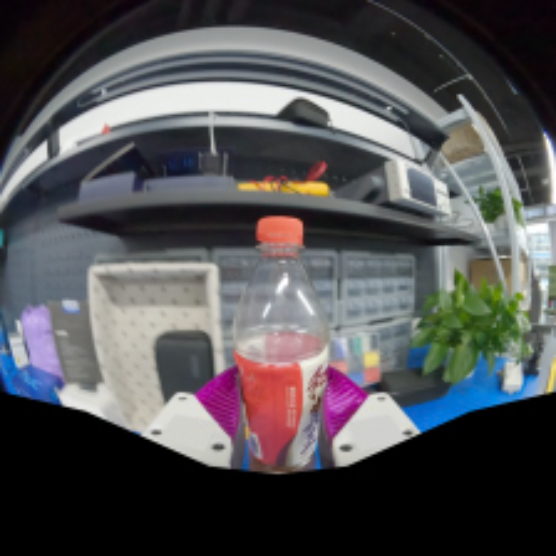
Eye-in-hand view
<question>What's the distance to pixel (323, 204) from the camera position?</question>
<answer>about 0.327 m</answer>
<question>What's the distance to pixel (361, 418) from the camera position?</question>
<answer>about 0.074 m</answer>
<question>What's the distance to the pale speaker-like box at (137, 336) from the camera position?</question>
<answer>about 0.362 m</answer>
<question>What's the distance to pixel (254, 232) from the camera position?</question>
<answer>about 0.648 m</answer>
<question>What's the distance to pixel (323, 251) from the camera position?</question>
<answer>about 0.477 m</answer>
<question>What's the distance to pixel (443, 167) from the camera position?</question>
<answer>about 0.712 m</answer>
